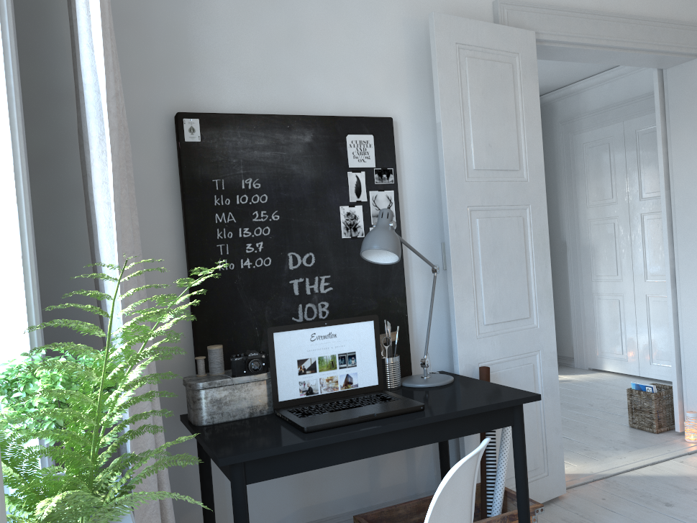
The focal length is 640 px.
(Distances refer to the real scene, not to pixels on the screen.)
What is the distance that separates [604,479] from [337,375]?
6.27ft

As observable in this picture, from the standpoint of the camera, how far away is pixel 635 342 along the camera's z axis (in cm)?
577

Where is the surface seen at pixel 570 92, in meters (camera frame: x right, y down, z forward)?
(2.18, -1.66, 6.28)

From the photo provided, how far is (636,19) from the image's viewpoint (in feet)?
11.6

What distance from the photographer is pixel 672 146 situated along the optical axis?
398cm

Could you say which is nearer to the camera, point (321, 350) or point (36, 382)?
point (36, 382)

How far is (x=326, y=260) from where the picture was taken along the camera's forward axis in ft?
8.92

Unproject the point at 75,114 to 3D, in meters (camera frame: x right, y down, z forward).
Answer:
(-1.01, -0.54, 2.38)

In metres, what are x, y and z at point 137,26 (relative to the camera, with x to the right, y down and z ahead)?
(-0.81, -0.91, 2.48)

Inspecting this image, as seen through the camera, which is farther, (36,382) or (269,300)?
(269,300)

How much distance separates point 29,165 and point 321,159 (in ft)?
3.66

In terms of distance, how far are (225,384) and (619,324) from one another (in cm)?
475

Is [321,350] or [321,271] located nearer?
[321,350]

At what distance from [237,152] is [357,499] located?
5.21ft

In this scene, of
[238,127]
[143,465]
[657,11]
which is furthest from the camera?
[657,11]

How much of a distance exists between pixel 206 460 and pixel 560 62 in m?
4.58

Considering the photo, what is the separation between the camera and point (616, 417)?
15.0 ft

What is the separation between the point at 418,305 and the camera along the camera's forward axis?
296cm

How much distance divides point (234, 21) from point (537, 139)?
1.55m

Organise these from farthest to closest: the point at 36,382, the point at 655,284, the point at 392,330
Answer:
the point at 655,284
the point at 392,330
the point at 36,382

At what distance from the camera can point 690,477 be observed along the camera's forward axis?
3342mm

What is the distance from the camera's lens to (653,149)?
5.47 meters

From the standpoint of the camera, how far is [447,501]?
146 cm
